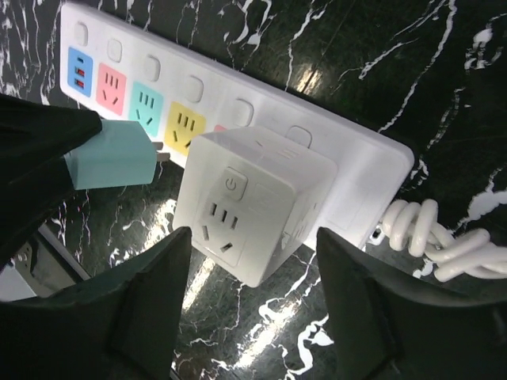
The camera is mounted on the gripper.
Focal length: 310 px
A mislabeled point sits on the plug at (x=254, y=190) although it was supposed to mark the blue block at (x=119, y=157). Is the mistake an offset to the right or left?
right
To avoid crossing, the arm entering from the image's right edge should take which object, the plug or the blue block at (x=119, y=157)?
the plug
